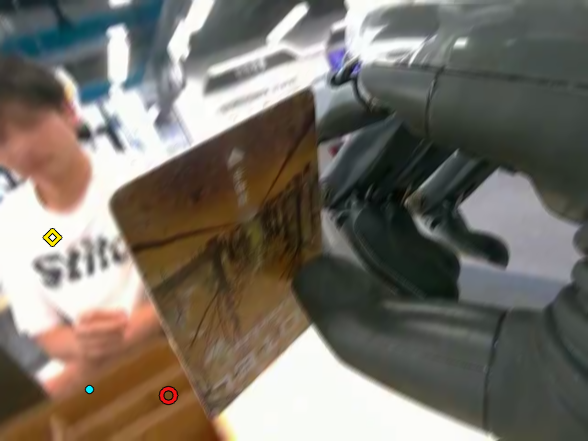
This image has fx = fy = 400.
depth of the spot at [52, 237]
82.8 cm.
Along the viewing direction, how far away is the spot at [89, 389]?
31.0 cm.
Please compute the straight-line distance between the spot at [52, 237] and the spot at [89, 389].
62.8 cm.
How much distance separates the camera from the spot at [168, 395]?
30.9 cm.
